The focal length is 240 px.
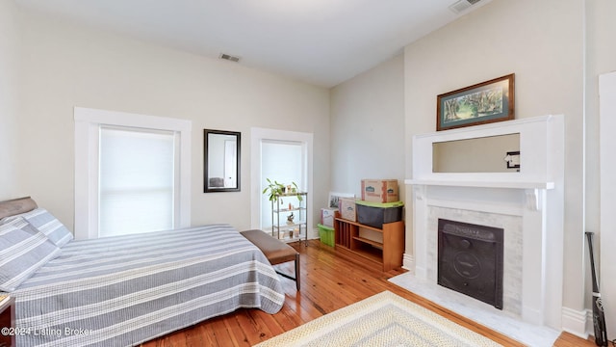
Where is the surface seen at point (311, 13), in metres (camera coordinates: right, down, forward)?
(0.03, -1.56, 2.31)

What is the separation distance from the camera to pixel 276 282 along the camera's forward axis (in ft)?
7.02

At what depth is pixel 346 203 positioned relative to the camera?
3.59 m

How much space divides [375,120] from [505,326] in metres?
2.65

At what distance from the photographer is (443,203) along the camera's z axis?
2484 mm

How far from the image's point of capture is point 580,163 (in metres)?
1.73

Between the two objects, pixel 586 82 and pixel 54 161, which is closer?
pixel 586 82

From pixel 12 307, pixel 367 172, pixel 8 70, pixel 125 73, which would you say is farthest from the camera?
pixel 367 172

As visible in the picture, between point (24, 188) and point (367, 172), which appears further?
point (367, 172)

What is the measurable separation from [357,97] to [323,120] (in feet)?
2.52

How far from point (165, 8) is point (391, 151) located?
300 cm

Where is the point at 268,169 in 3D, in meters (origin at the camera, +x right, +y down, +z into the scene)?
(-0.66, -0.07, 3.91)

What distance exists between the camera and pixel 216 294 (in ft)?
6.47

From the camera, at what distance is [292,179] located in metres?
4.16

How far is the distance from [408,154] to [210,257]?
7.99 feet

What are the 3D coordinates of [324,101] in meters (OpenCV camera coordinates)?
(0.31, -1.33, 4.39)

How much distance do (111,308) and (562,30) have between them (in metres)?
3.86

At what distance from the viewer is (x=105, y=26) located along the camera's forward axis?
8.41 ft

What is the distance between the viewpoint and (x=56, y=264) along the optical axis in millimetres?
1761

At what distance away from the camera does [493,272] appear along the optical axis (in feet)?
6.88

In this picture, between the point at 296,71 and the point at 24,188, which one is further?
the point at 296,71

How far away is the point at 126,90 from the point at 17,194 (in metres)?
1.44

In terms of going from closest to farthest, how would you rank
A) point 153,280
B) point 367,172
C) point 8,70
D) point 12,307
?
1. point 12,307
2. point 153,280
3. point 8,70
4. point 367,172
